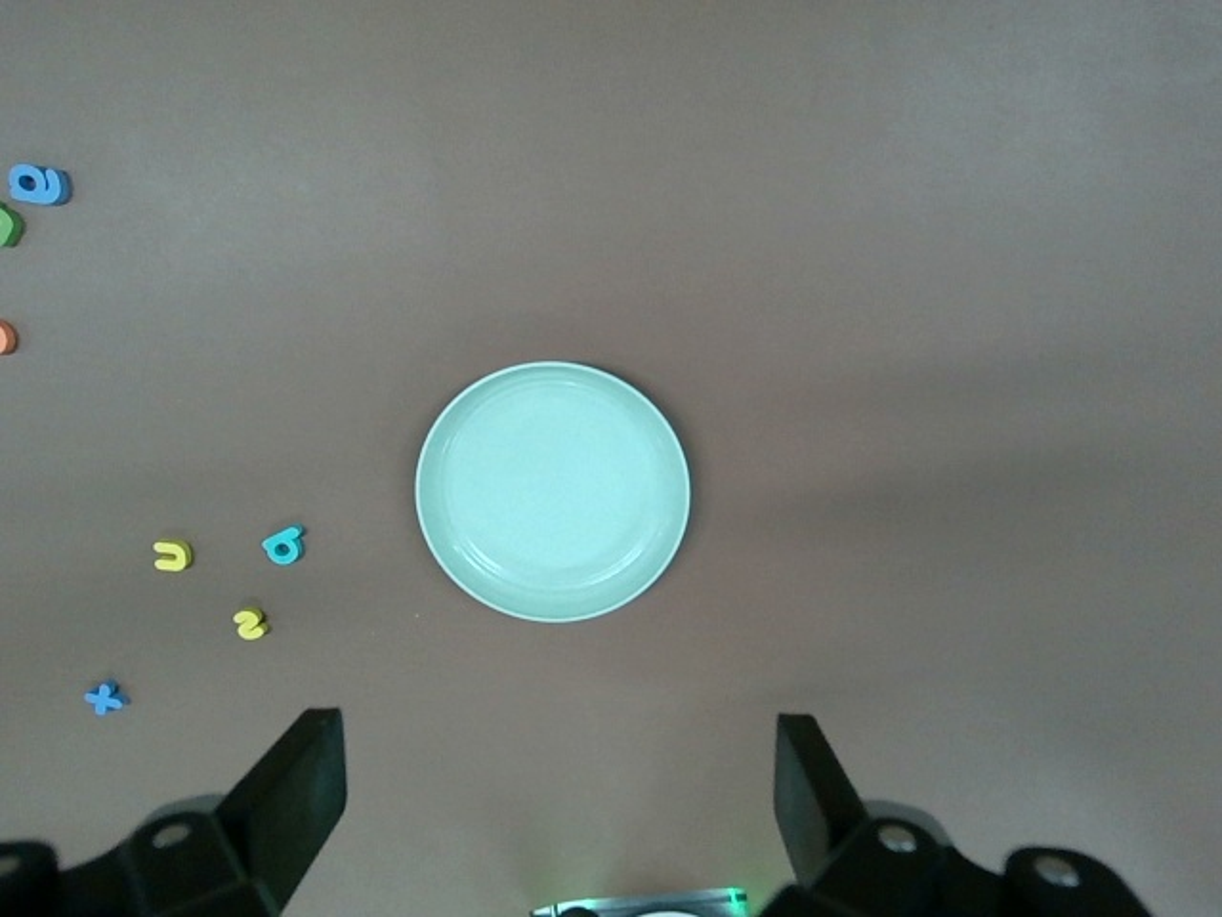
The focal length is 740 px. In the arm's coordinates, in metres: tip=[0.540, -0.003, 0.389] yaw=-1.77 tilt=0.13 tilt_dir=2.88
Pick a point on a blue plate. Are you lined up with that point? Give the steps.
Blue plate: at (554, 488)
Going straight down, the gripper lands at: (599, 413)
Error right in the image ≈ -0.034 m
Error up in the image ≈ -0.057 m
Image right, in the arm's axes = (cos(yaw), sin(yaw)) = (cos(-1.77), sin(-1.77)) = (-0.198, -0.980)
Image up, in the arm's axes = (-sin(yaw), cos(yaw)) = (0.980, -0.198)
Move = error right × image right + error up × image up = -0.034 × (-0.198, -0.980) + (-0.057) × (0.980, -0.198) = (-0.049, 0.045) m
New position = tip + move = (0.540, -0.003) + (-0.049, 0.045) = (0.491, 0.042) m
Length of the move = √((-0.049)² + 0.045²) = 0.067 m
Lined up (within 0.02 m)? 0.067 ≥ 0.02, so no
